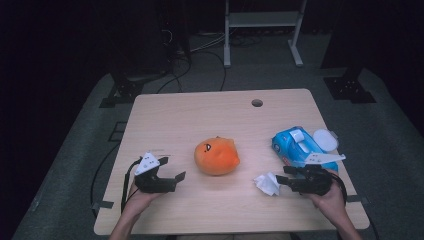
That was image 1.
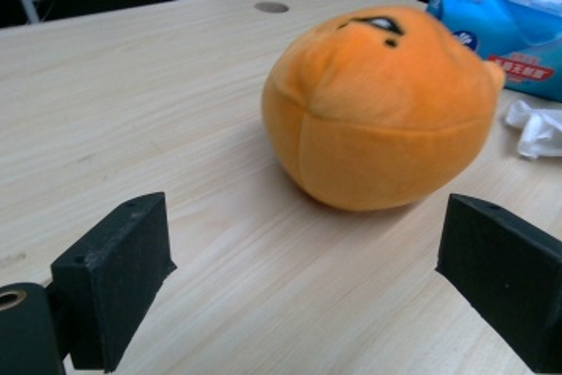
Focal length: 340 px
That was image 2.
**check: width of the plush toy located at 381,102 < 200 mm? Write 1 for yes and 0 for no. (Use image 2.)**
1

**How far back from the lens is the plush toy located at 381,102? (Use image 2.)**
145 mm.

